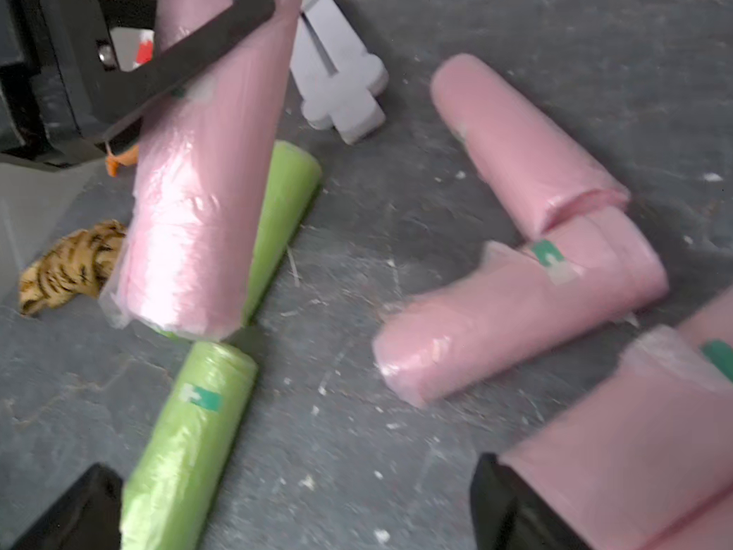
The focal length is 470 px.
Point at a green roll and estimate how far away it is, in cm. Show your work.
Location: (173, 481)
Opposite edges: (145, 449), (220, 475)
Apparent size = √((220 - 145)² + (475 - 449)²) = 79 px
Real size ≈ 5.0 cm
Distance = focal length × real size / apparent size = 470 × 5.0 / 79 = 29.7 cm
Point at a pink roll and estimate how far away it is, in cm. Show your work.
Location: (544, 175)
Opposite edges: (488, 183), (550, 118)
Apparent size = √((550 - 488)² + (183 - 118)²) = 90 px
Real size ≈ 5.4 cm
Distance = focal length × real size / apparent size = 470 × 5.4 / 90 = 28.2 cm
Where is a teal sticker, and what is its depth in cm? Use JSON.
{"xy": [732, 364], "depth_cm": 18.4}
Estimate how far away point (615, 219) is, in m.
0.234
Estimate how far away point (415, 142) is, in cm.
37.6
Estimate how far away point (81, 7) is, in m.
0.137
